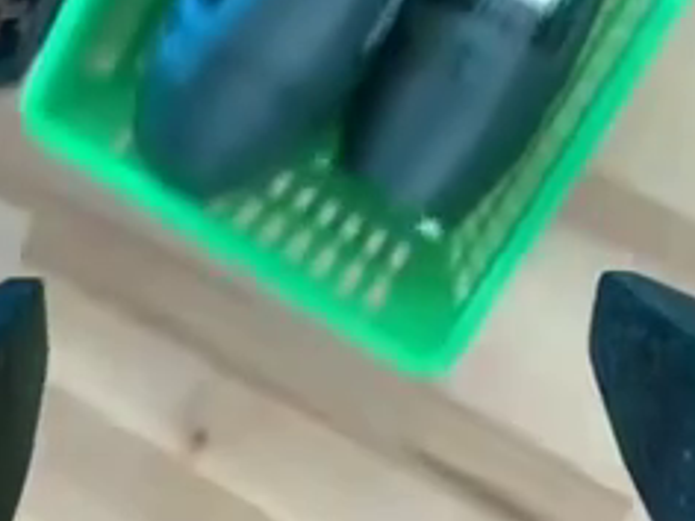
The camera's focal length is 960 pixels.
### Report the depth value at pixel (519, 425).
10.5 in.

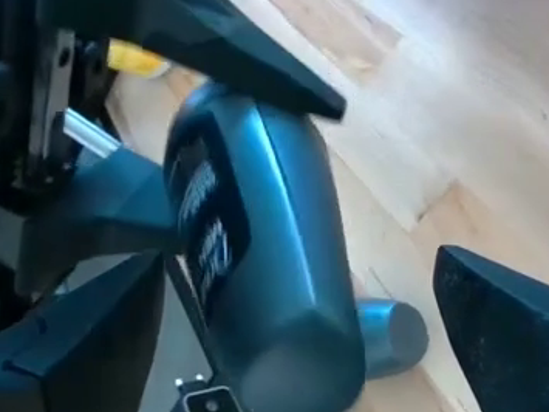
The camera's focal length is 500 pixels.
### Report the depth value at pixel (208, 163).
4.4 in.

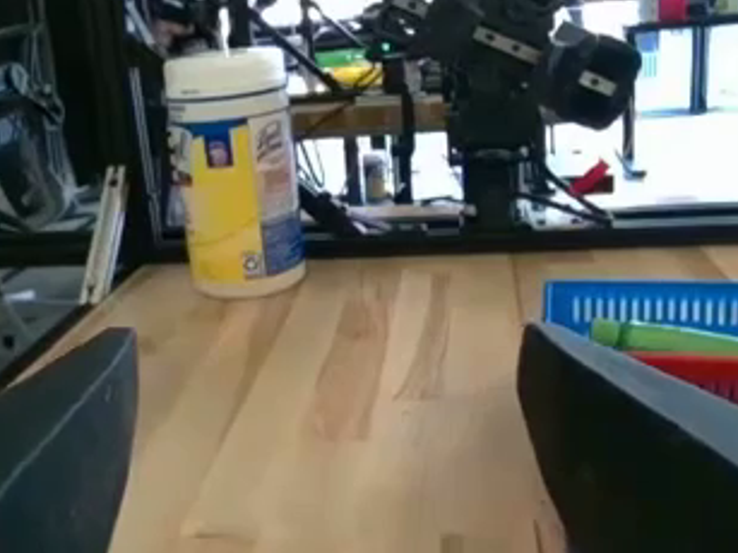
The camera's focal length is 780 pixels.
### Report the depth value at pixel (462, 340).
23.3 in.

